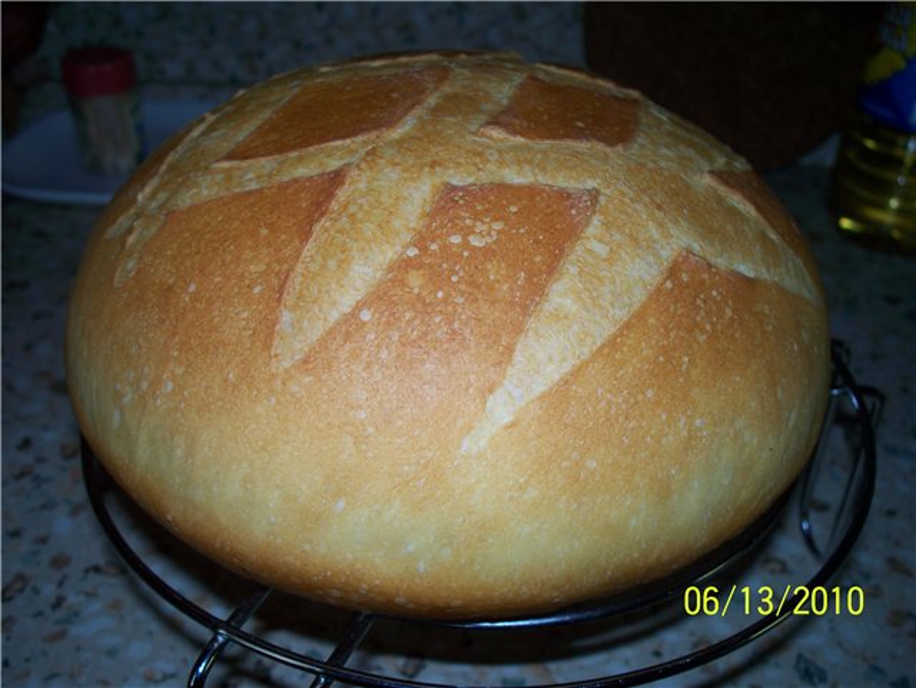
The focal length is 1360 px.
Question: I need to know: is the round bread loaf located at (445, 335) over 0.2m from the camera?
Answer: Yes.

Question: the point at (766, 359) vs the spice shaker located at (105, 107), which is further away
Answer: The spice shaker located at (105, 107).

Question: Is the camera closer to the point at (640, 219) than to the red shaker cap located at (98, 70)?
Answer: Yes.

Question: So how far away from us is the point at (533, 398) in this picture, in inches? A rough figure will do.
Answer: 20in.

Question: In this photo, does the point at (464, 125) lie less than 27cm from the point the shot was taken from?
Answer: No.

